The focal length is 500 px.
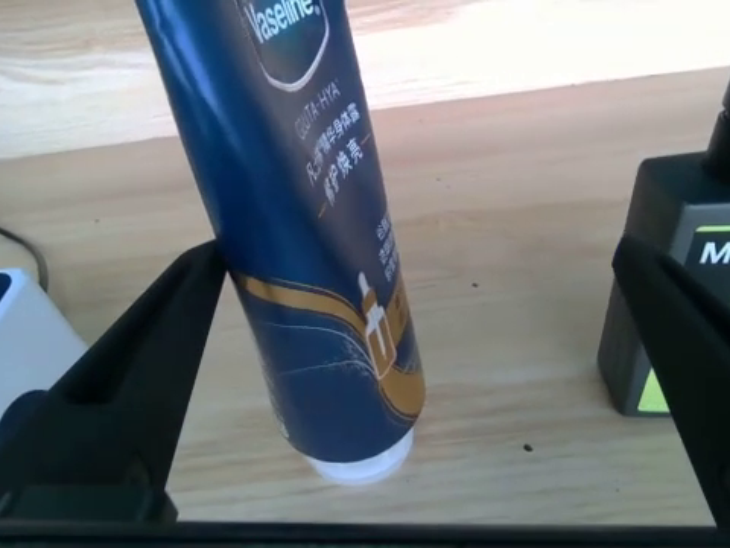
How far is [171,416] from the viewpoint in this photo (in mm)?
93

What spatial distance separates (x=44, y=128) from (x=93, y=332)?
0.305 metres

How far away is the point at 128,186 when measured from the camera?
0.417m

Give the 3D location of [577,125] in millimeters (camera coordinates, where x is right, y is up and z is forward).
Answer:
(178, 124, 408)

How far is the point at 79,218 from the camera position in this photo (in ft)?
1.267

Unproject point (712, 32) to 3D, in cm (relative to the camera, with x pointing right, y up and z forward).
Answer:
(31.8, 22.1, 43.9)

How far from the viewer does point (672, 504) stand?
0.169m

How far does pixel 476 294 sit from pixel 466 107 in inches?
10.08

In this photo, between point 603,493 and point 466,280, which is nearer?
point 603,493

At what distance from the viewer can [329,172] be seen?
11.2 centimetres

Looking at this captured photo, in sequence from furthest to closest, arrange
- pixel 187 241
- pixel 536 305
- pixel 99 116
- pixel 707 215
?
pixel 99 116 → pixel 187 241 → pixel 536 305 → pixel 707 215

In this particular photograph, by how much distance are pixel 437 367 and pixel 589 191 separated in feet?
0.614

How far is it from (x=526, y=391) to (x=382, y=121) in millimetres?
314

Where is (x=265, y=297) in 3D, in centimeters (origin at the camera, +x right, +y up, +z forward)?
(-2.4, -0.6, 12.0)

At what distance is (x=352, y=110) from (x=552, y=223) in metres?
0.232

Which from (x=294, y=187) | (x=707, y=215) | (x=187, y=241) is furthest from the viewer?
(x=187, y=241)

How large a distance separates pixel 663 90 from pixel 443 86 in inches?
7.89

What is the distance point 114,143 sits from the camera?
49.4 cm

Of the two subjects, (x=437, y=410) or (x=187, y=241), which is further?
(x=187, y=241)

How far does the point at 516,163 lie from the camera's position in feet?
1.222

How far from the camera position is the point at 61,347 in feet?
0.764

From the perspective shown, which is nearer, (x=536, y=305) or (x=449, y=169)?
(x=536, y=305)

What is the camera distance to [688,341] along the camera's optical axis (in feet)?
0.293
